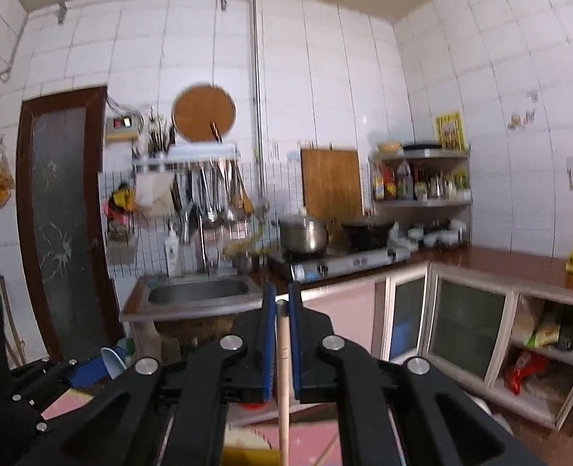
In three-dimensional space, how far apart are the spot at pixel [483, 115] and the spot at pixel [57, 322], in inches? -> Looks like 122.7 inches.
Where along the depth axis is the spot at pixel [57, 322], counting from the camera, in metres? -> About 1.231 metres.
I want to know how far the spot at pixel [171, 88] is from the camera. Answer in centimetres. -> That's 134.6 centimetres.
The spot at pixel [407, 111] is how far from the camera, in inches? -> Depth: 79.0 inches.
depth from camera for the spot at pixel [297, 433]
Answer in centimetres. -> Maybe 37.8 centimetres.
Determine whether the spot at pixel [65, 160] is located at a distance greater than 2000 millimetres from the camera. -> no
